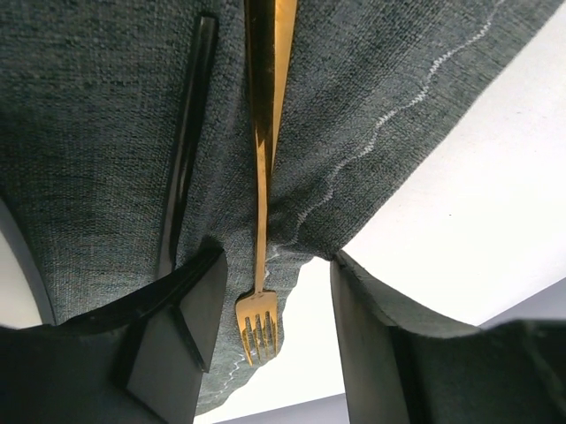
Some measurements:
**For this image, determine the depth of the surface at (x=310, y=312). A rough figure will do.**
23 centimeters

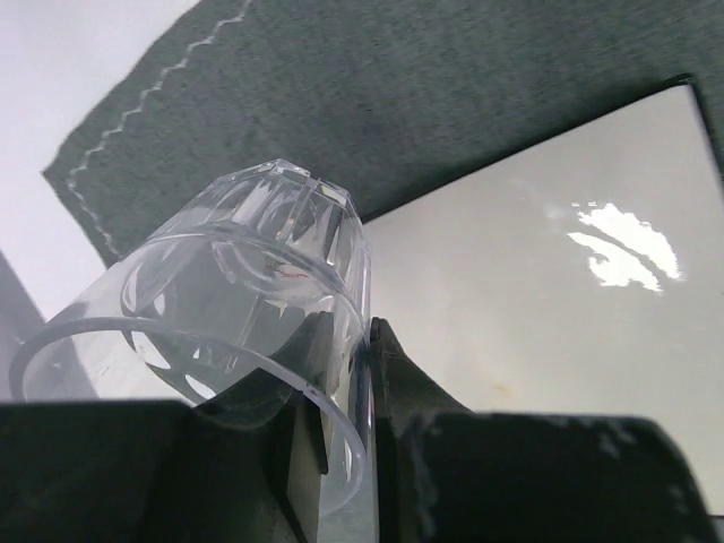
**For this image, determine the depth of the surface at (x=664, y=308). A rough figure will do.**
21 centimeters

